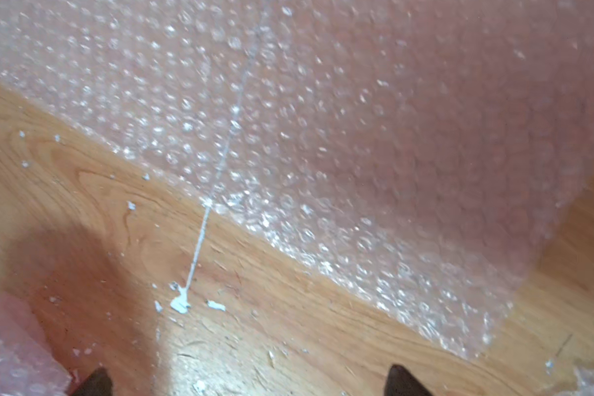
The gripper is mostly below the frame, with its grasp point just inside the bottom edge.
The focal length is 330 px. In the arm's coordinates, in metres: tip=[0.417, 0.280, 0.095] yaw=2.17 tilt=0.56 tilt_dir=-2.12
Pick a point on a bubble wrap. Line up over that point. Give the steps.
Bubble wrap: pixel (380, 74)
Where the gripper would land: (291, 313)
Error right in the picture: about 0.044 m
Error up in the picture: about 0.108 m
Picture right, in the arm's axes = (cos(yaw), sin(yaw)) = (cos(2.17), sin(2.17)) = (-0.564, 0.826)
Picture up, in the arm's axes = (-sin(yaw), cos(yaw)) = (-0.826, -0.564)
Move = error right * picture right + error up * picture up = 0.044 * (-0.564, 0.826) + 0.108 * (-0.826, -0.564) = (-0.114, -0.025) m
Target = tip + move = (0.417, 0.280) + (-0.114, -0.025) = (0.303, 0.255) m
Length of the move = sqrt((-0.114)^2 + (-0.025)^2) = 0.117 m
Lined up already (within 0.02 m)? 0.117 >= 0.02, so no
